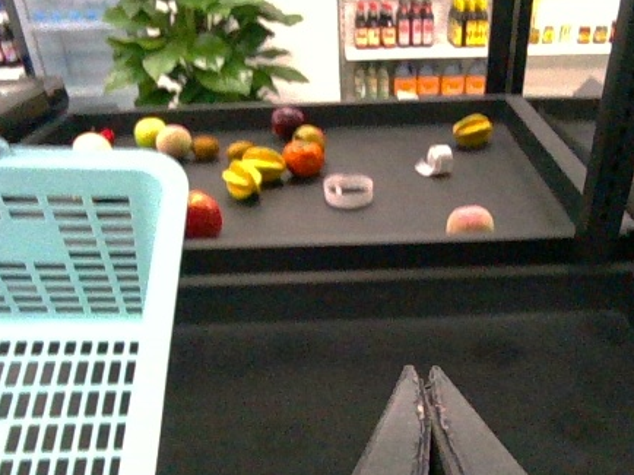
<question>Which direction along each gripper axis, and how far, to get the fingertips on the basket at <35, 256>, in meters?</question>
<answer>left: 0.258 m; down: 0.158 m; forward: 0.306 m</answer>
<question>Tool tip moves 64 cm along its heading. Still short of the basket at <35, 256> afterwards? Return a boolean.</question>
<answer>false</answer>
